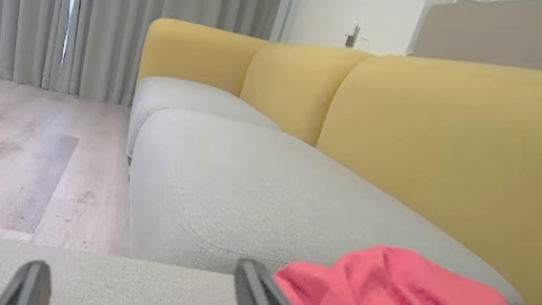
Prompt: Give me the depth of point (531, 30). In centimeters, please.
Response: Around 151.1 centimeters.

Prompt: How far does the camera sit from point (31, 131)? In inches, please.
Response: Approximately 82.2 inches.

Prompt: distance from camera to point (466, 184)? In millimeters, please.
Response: Close to 1057 millimeters.

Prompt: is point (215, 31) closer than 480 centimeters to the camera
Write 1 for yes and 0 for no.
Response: 1

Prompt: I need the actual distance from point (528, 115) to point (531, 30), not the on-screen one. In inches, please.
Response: I get 24.2 inches.

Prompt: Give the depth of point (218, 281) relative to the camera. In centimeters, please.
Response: Close to 41.7 centimeters.

